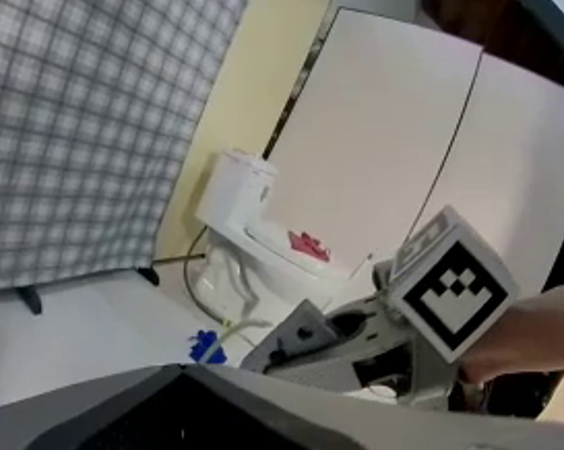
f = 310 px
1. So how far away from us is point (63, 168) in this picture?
0.645 m
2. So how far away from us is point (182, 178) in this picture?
1.152 m
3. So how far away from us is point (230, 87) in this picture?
1.145 m
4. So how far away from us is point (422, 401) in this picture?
0.209 m
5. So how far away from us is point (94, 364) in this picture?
0.694 m
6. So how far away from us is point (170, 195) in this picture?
1.128 m
